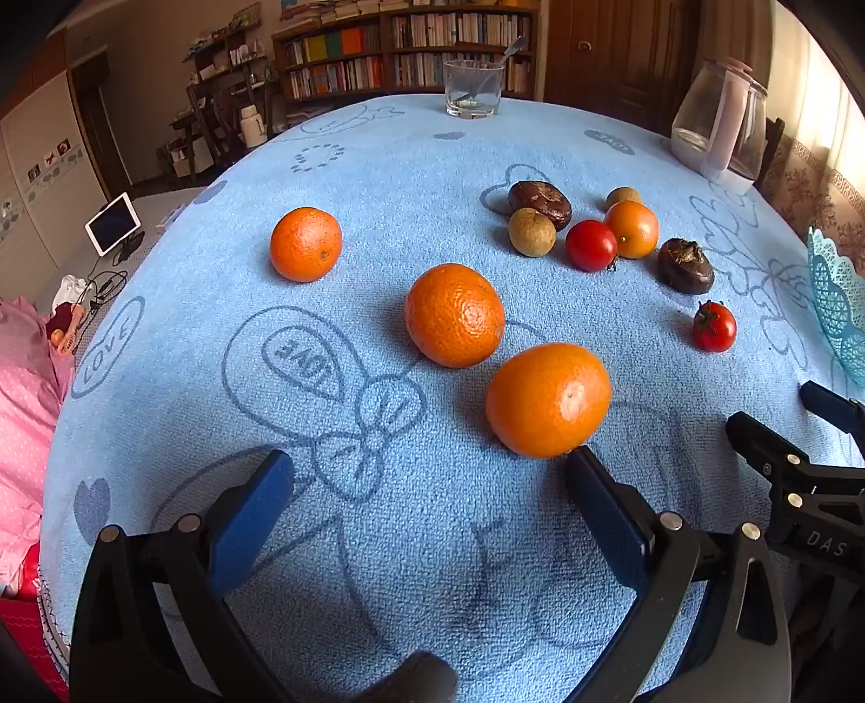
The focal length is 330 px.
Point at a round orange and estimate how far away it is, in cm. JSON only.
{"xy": [454, 313], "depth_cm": 11.3}
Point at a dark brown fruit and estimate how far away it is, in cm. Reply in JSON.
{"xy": [541, 196], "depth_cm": 17.6}
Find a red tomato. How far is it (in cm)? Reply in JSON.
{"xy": [590, 243], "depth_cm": 15.3}
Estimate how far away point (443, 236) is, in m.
0.183
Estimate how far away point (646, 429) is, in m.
0.113
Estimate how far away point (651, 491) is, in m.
0.096
